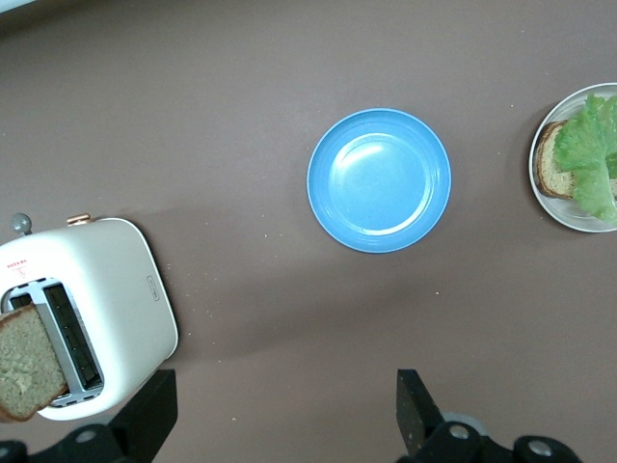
**Question:** Find the depth of the spot at [586, 19].
a) 1039 mm b) 723 mm c) 503 mm
**Answer:** c)

**Question:** Distance between the spot at [58, 210] and the spot at [586, 19] please
a) 806 mm b) 380 mm
**Answer:** a)

**Question:** Estimate the real-world distance between the spot at [367, 268] and the spot at [486, 153].
a) 236 mm b) 405 mm c) 695 mm
**Answer:** a)

**Question:** the depth at the spot at [486, 153]?
a) 1717 mm b) 955 mm c) 295 mm d) 531 mm
**Answer:** d)

**Question:** Q: distance between the spot at [311, 25] and the spot at [307, 296]?
a) 593 mm b) 390 mm
**Answer:** b)

**Question:** camera to the spot at [58, 210] distance pls
a) 570 mm b) 1138 mm
**Answer:** a)

